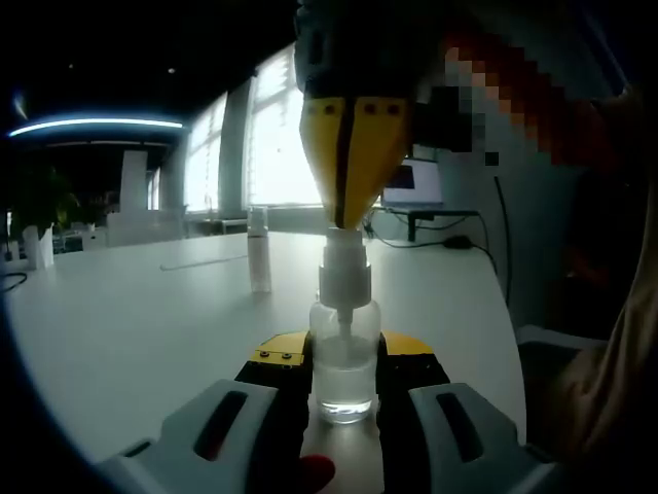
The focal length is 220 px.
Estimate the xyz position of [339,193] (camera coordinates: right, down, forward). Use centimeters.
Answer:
(0.2, -1.8, 8.5)

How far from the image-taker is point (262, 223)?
28.0 centimetres

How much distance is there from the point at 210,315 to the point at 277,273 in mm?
187

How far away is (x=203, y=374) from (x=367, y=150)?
171 millimetres

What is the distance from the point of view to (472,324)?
185 millimetres

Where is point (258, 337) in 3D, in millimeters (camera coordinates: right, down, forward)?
(-69, 88, 174)

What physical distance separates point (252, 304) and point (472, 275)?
0.376 meters

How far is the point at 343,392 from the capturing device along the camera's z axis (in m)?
0.087

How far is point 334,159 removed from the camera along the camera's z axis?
0.081 meters

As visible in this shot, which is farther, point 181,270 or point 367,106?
point 181,270

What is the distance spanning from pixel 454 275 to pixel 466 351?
0.245m

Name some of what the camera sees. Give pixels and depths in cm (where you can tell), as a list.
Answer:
- laptop (411,185)
- thin strip (197,263): 44.0 cm
- clear cover (258,220)
- clear pump bottle (342,389)
- white table (123,329)

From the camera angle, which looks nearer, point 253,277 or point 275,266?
point 253,277

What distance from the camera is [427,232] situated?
2.736 feet

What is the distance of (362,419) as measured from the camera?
0.091 meters

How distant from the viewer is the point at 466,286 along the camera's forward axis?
11.68 inches

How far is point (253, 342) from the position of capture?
16.5 centimetres
